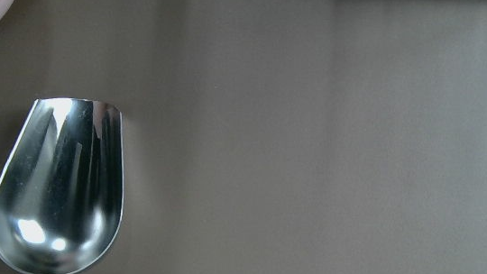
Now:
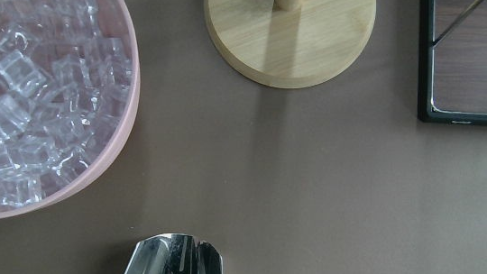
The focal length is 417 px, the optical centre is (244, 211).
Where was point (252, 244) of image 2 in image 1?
[158, 109]
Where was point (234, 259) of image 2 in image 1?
[140, 124]
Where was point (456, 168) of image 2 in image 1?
[367, 29]
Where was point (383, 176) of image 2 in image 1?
[292, 37]
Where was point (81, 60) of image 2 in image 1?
out of view
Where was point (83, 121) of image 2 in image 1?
out of view
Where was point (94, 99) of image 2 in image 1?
out of view
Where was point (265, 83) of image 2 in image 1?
out of view
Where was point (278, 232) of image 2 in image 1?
[184, 97]
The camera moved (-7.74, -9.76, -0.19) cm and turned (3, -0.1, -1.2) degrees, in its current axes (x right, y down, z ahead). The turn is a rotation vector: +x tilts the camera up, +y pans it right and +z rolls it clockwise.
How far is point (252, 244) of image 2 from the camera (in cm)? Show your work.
In image 1: (158, 109)
Lens distortion: small
Without the rotation = (158, 109) rotated by (-3, 0.1, 1.2) degrees = (162, 130)
Parallax in y = 130 - 244 = -114 px
Pixels from centre = 130 - 211 = -81 px
Depth = (focal length * move down - pixels from centre * move ahead) / parallax = (417 * (-9.76) - (-81) * (-0.19)) / (-114) = (-4069.92 - 15.39) / (-114) = -4085.31 / (-114) = 35.8 cm
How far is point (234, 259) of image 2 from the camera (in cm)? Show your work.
In image 1: (140, 124)
Lens distortion: small
Without the rotation = (140, 124) rotated by (-3, 0.1, 1.2) degrees = (143, 144)
Parallax in y = 144 - 259 = -115 px
Pixels from centre = 144 - 211 = -67 px
Depth = (focal length * move down - pixels from centre * move ahead) / parallax = (417 * (-9.76) - (-67) * (-0.19)) / (-115) = (-4069.92 - 12.73) / (-115) = -4082.65 / (-115) = 35.5 cm
